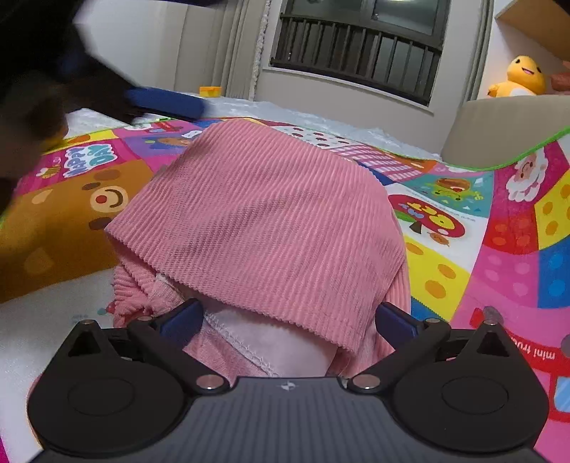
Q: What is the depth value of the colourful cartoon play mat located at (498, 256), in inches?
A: 10.6
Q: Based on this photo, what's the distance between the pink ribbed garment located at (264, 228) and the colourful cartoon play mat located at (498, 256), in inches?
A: 12.7
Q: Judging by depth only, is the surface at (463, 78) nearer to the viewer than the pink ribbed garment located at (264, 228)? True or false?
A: False
